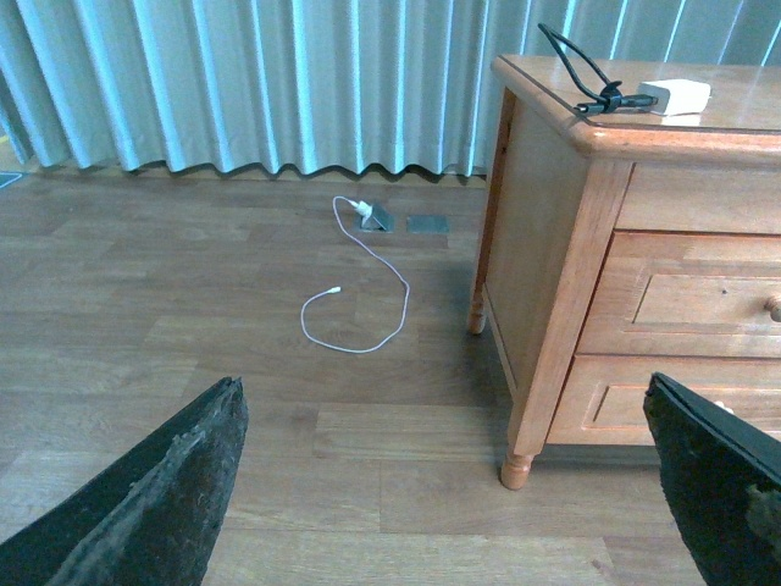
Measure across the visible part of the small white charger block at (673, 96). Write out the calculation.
True size: about 3.0 cm
Edges: (673, 79), (673, 114)
Apparent size = 114 - 79 = 35 px
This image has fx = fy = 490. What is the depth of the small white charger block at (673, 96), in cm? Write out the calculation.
Distance from the camera = focal length * true size / apparent size = 490 * 3.0 / 35 = 42.0 cm
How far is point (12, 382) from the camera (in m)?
0.865
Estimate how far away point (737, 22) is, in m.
1.469
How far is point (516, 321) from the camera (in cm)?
66.5
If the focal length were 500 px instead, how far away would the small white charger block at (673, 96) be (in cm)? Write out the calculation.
Distance from the camera = focal length * true size / apparent size = 500 * 3.0 / 35 = 42.9 cm
